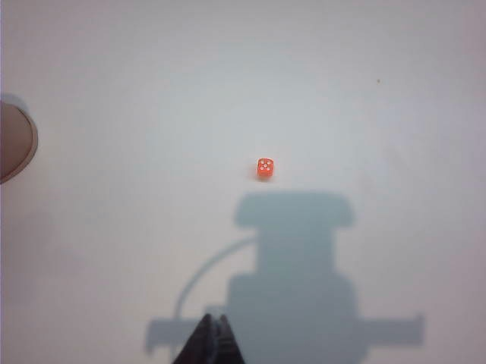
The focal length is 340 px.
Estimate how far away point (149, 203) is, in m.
0.274
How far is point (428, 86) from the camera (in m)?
0.294
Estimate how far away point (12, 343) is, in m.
0.251
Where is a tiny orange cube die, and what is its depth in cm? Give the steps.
Position in the image: (266, 163)
Edge pixels: (265, 158), (265, 177)
Size in the image = 177 - 158 = 19 px
Real size: about 1.5 cm
Distance from the camera = focal length * real size / size in the image = 340 * 1.5 / 19 = 26.8 cm
